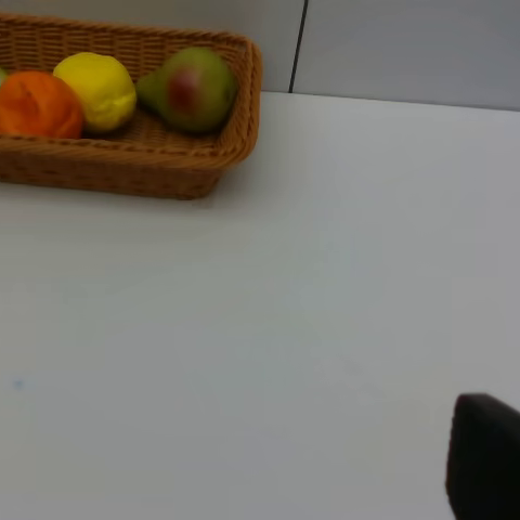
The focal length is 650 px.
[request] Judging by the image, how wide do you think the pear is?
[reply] 6.9 cm
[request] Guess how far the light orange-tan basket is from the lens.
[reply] 47.1 cm
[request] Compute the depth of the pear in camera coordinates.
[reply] 54.3 cm
